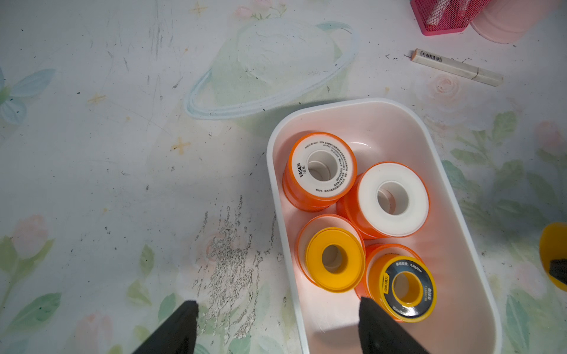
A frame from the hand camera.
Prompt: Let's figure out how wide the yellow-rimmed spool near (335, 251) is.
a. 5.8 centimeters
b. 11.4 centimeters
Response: a.

